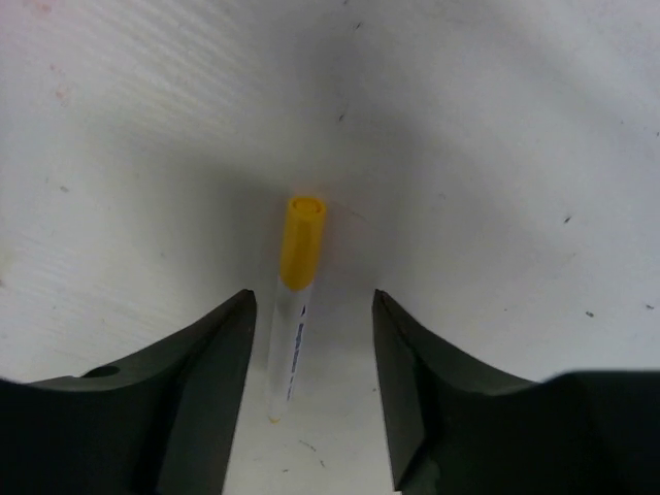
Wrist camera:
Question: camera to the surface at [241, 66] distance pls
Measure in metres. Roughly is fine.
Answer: 0.10 m

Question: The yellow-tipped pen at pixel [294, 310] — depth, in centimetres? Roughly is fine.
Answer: 15 cm

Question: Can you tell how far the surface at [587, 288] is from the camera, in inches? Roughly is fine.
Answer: 6 in

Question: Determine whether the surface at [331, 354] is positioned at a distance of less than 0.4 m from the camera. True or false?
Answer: true

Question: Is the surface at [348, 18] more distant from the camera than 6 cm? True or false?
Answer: true

